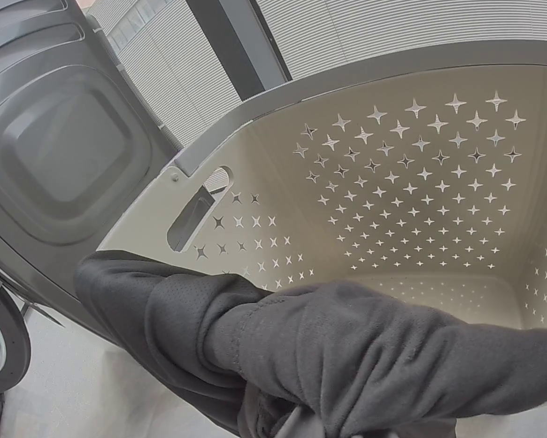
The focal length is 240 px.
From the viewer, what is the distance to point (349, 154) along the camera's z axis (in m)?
0.283

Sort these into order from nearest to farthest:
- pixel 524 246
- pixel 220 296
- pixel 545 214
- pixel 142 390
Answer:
1. pixel 220 296
2. pixel 545 214
3. pixel 524 246
4. pixel 142 390

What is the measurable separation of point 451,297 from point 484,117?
0.933ft

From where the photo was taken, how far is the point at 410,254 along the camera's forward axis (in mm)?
356

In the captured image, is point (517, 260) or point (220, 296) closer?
point (220, 296)

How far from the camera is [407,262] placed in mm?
371

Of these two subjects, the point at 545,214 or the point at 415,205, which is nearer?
the point at 545,214

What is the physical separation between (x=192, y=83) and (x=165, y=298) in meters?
0.757

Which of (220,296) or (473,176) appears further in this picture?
(473,176)

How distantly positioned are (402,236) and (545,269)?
20.7 centimetres

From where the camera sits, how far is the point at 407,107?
0.706 feet

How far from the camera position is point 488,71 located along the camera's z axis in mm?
151

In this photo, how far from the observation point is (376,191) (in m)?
0.302

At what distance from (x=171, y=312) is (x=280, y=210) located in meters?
0.249

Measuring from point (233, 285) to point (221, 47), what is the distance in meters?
0.555

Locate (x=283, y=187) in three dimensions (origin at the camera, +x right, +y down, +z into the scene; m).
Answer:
(0.013, -0.042, 0.335)

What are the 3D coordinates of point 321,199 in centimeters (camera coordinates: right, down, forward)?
(6.7, -3.0, 34.6)

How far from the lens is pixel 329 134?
27.7cm

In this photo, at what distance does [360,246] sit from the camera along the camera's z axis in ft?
1.272

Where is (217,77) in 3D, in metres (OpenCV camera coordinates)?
(-0.169, -0.399, 0.664)

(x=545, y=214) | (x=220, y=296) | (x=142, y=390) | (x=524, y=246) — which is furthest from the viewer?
(x=142, y=390)

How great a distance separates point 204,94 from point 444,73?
2.251 ft

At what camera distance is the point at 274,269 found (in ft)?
1.084
